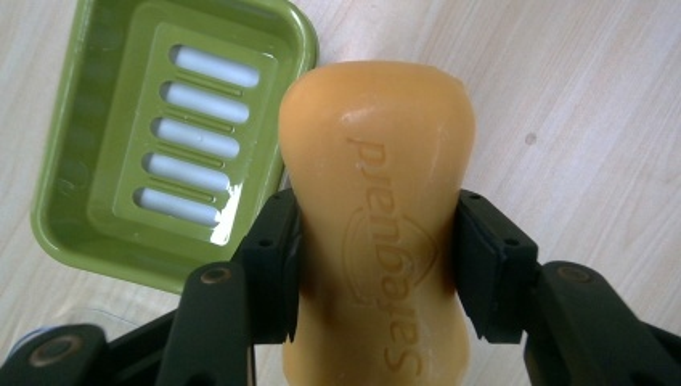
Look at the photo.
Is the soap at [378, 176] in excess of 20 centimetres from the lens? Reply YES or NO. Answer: NO
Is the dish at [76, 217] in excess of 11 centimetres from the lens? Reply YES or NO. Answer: YES
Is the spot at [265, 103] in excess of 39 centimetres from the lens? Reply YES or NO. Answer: NO
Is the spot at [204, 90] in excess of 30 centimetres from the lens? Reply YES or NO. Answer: NO
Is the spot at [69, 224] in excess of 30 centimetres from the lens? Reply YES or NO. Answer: NO
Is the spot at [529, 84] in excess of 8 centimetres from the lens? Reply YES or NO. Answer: YES
